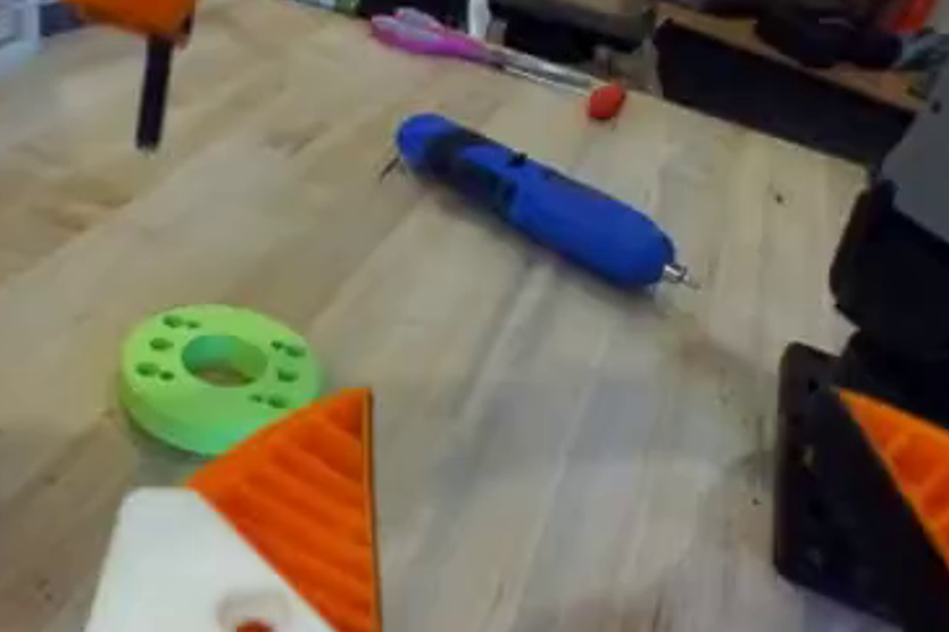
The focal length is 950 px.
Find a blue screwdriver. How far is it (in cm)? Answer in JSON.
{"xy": [570, 217], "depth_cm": 57.5}
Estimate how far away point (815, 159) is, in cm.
85.2
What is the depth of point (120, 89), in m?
0.667
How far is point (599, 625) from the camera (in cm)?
37.0
